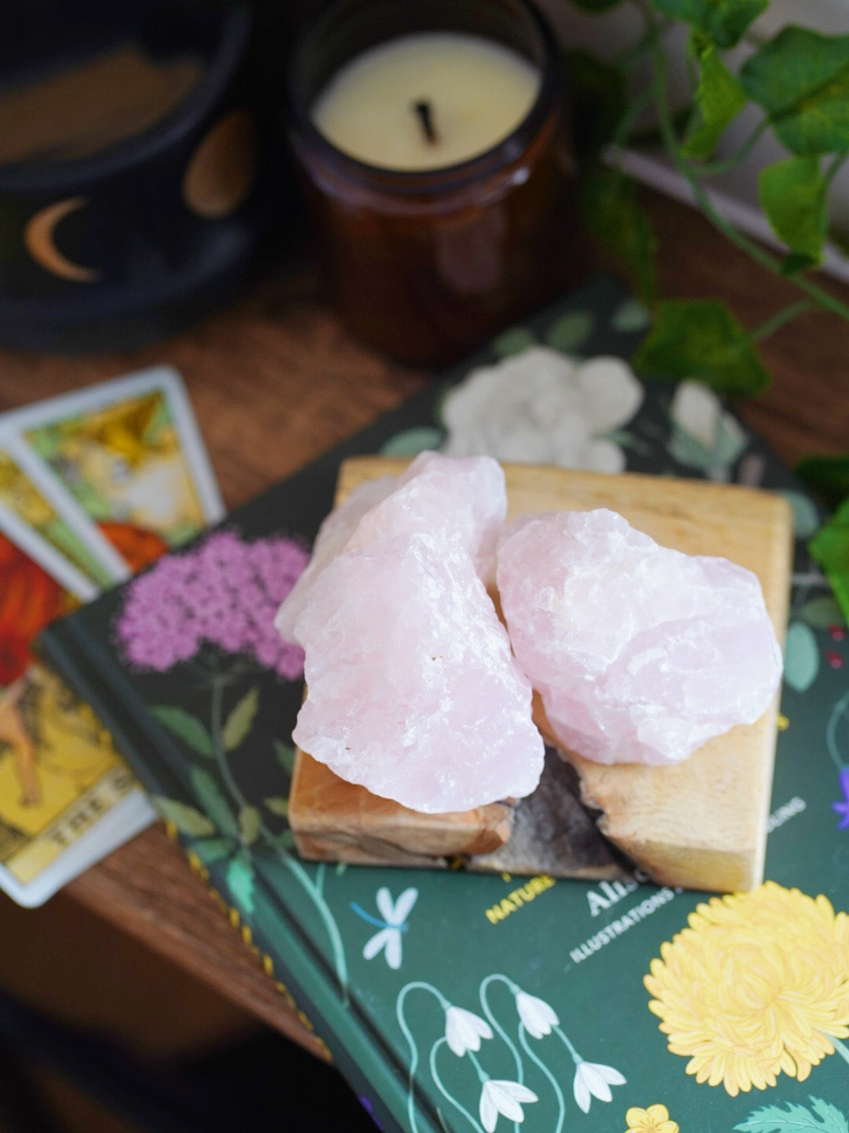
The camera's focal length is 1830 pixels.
1. How much farther away does the cream candle wax at [428, 100] sit than the pink quartz chunk at [633, 636]?
1) 0.050 m 2) 0.103 m
2
2. Between the palo santo wood block and the spot at [11, 938], which is nearer the lens?
1) the spot at [11, 938] 2) the palo santo wood block
2
3. Checking: how far is the green ivy leaf at [702, 348] from my camera right now?
1) 0.960 m 2) 0.487 m
2
4. Please report the distance between the lens and the spot at [599, 527].
1) 0.261 m 2) 0.172 m 3) 0.395 m 4) 0.599 m
3
5. what is distance of the spot at [181, 259] to the camera
1) 4.241 m 2) 0.520 m 3) 1.047 m 4) 2.108 m
2
6. How far is the spot at [161, 2] from where the picture was taken?
1) 0.536 m 2) 0.823 m
1
